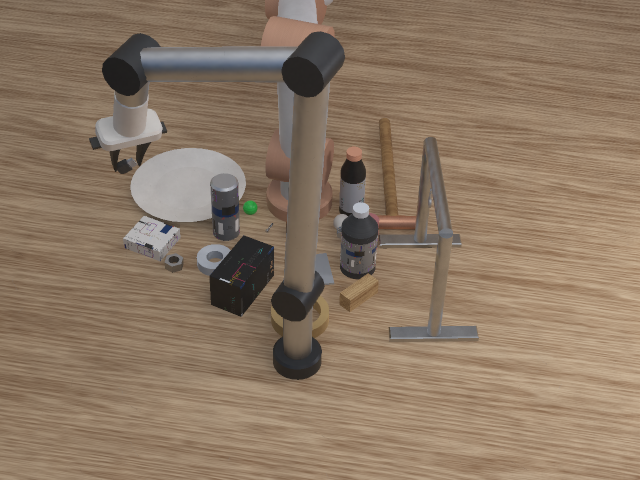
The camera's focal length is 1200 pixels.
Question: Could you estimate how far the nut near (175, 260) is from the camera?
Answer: 2.29 m

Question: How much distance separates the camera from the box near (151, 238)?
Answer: 2.30 m

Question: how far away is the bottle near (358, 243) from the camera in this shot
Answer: 2.21 m

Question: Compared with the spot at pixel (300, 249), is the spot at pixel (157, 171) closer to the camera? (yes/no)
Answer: No

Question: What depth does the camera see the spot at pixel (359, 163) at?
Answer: 2.32 m

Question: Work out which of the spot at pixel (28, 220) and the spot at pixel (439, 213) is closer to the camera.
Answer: The spot at pixel (439, 213)

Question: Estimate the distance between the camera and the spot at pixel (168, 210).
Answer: 2.39 m

